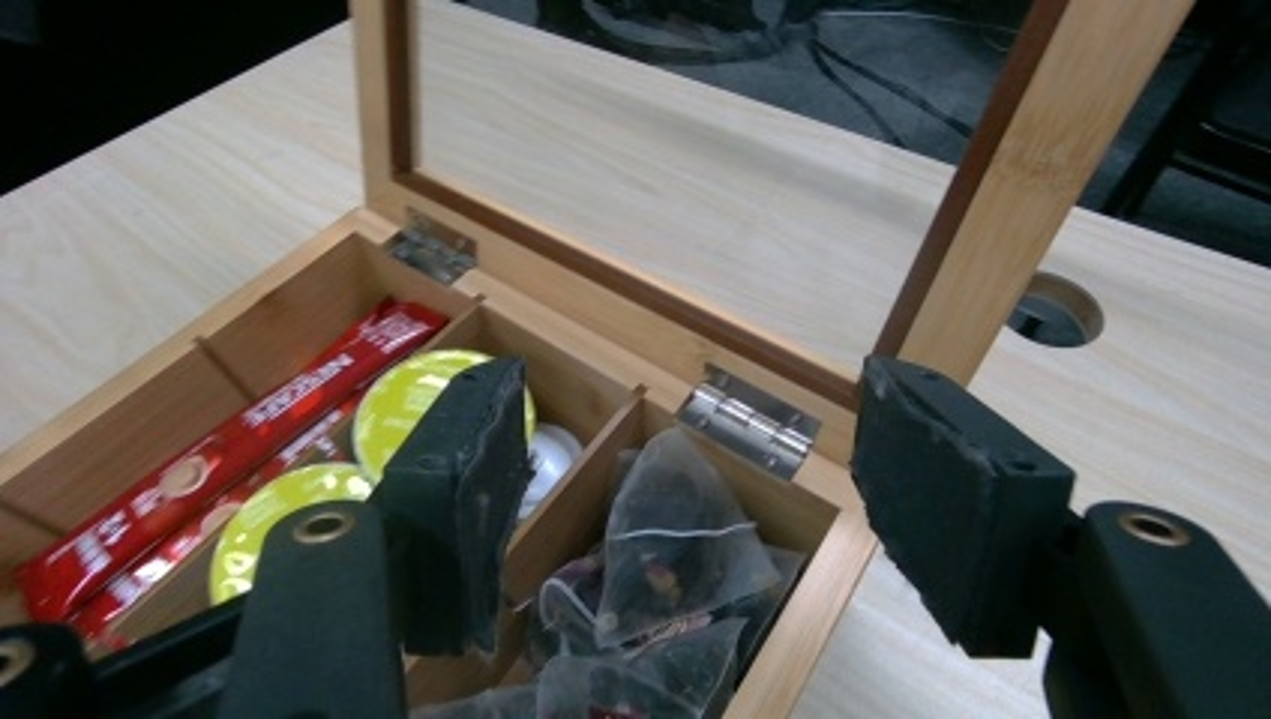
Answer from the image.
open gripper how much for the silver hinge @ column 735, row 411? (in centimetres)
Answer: 1.9 cm
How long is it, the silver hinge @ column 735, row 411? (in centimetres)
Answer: 3.8 cm
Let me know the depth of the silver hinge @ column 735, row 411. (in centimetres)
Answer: 19.6 cm
